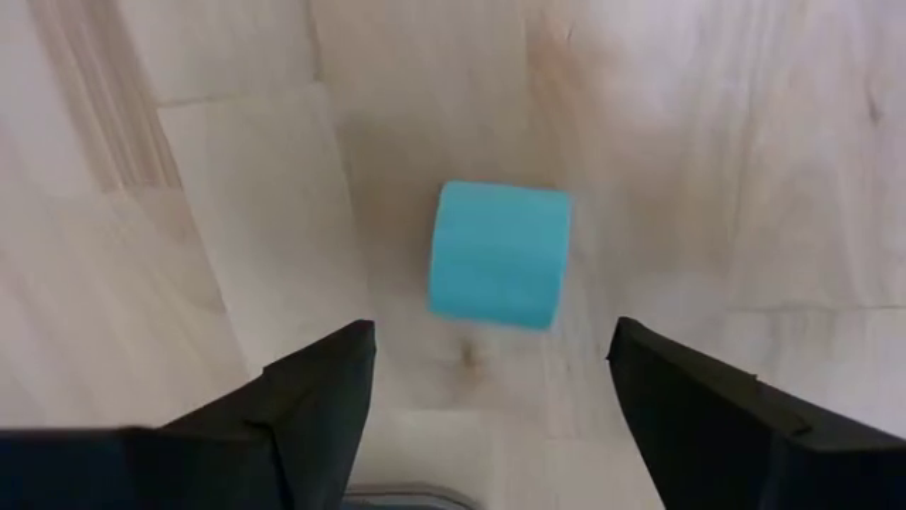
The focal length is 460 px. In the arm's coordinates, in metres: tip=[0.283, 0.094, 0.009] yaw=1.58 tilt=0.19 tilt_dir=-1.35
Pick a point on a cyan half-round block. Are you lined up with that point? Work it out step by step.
Cyan half-round block: at (501, 225)
Spot straight below the gripper: (501, 336)
Offset right in the image ≈ -0.001 m
Offset up in the image ≈ 0.027 m
Image right, in the arm's axes = (cos(yaw), sin(yaw)) = (cos(1.58), sin(1.58)) = (-0.009, 1.000)
Image up, in the arm's axes = (-sin(yaw), cos(yaw)) = (-1.000, -0.009)
Move = offset right * image right + offset up * image up = -0.001 * (-0.009, 1.000) + 0.027 * (-1.000, -0.009) = (-0.027, -0.001) m
Goal = tip + move = (0.283, 0.094) + (-0.027, -0.001) = (0.256, 0.093) m
Distance to move = sqrt((-0.027)^2 + (-0.001)^2) = 0.027 m
Lined up (within 0.02 m)? 0.027 >= 0.02, so no
